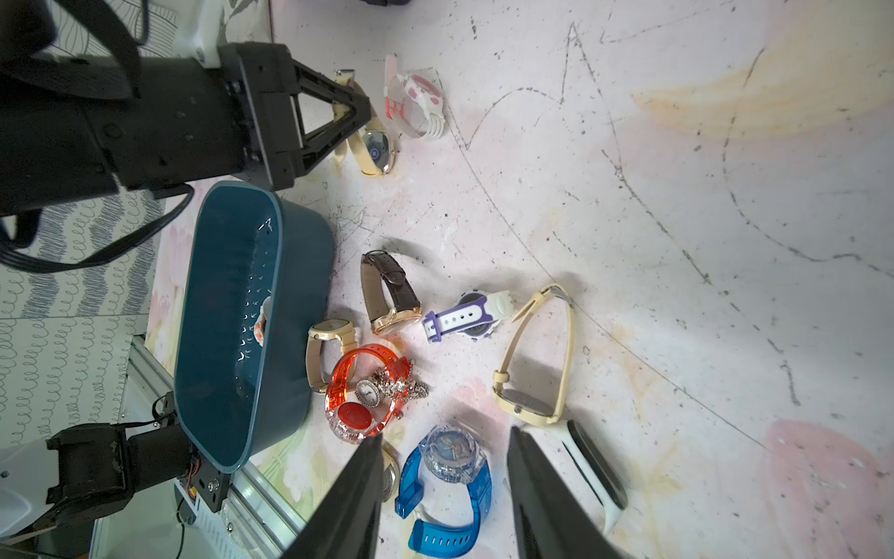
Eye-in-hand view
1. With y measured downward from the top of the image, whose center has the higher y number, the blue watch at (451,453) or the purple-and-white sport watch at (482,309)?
the blue watch
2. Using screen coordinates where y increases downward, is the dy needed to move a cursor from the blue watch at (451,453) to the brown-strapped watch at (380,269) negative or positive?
negative
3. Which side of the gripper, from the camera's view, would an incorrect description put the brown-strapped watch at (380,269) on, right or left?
right
